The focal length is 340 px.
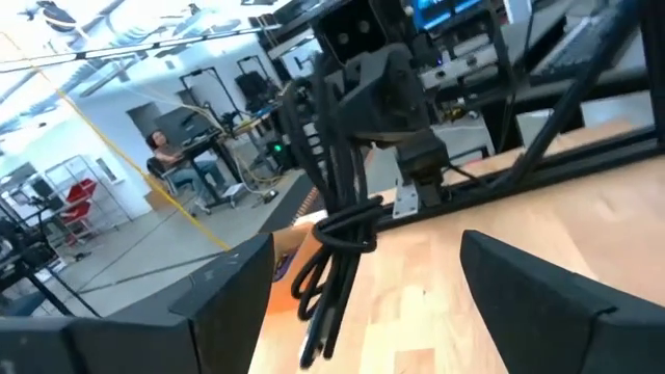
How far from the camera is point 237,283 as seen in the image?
0.249 ft

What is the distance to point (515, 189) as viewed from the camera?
1.889 ft

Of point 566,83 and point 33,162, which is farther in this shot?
point 33,162

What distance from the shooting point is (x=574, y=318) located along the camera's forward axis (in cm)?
6.1

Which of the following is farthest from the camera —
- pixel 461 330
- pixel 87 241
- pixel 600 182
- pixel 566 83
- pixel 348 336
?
pixel 87 241

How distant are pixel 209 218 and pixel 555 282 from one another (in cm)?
483.6

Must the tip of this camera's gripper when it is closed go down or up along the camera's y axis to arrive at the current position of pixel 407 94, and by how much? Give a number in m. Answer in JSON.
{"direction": "up", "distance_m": 0.082}

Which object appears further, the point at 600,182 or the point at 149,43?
the point at 149,43

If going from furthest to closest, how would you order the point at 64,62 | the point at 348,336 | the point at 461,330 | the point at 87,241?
the point at 87,241, the point at 64,62, the point at 348,336, the point at 461,330

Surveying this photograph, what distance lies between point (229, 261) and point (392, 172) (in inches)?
125.67

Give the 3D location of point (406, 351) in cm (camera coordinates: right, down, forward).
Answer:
(8.6, 19.5, 40.3)

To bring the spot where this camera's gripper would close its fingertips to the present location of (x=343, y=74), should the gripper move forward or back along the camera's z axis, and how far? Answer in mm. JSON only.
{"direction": "forward", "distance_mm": 131}

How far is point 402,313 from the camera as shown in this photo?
0.459 metres

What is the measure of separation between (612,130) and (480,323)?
472mm

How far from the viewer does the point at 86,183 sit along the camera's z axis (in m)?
5.410

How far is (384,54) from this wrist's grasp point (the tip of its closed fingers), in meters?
0.157

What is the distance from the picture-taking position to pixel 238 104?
5481 mm

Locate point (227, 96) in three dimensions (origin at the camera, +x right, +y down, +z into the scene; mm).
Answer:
(-1739, -1511, 5395)

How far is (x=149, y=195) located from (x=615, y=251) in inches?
257.11

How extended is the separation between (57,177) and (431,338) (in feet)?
21.631

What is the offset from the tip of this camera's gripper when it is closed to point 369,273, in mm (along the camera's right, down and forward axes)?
(48, 123, 460)

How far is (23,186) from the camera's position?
16.457 feet

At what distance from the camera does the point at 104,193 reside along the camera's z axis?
18.176 feet

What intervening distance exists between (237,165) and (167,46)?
90.47 inches

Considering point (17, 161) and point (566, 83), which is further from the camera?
point (17, 161)

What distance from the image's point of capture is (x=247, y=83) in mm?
5457

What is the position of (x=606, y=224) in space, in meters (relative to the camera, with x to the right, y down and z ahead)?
(0.353, 0.045, 0.433)
